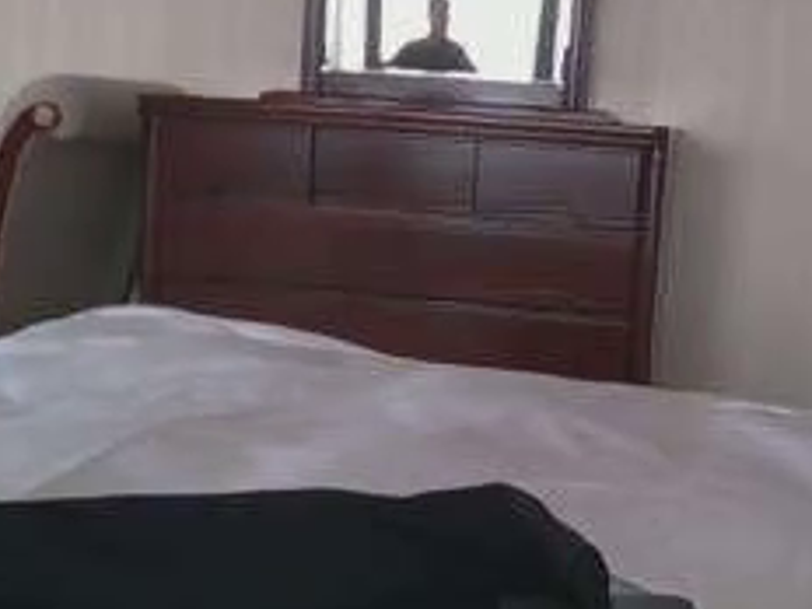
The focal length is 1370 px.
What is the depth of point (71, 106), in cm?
281.3
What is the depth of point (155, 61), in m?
3.510
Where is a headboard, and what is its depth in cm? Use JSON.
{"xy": [418, 232], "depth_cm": 296.5}
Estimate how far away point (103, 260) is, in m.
3.295
